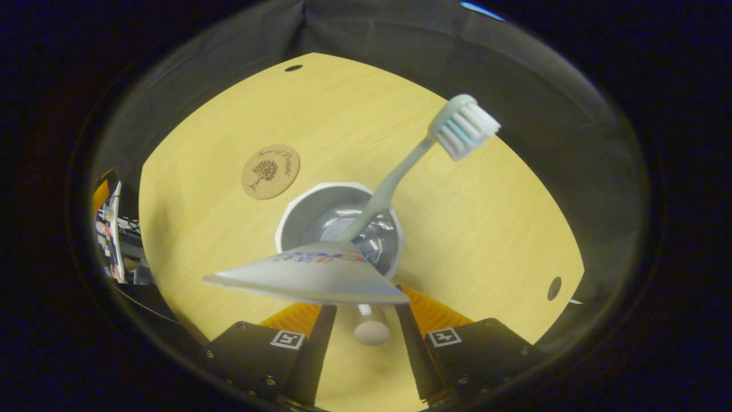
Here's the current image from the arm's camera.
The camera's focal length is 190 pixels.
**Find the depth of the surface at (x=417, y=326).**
3.4 in

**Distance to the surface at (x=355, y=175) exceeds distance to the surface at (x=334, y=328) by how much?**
1.9 in

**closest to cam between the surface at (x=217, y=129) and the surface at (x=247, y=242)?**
the surface at (x=247, y=242)

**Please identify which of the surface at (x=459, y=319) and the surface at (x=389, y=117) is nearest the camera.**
the surface at (x=459, y=319)

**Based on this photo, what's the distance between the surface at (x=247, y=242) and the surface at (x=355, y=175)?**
6.6 in

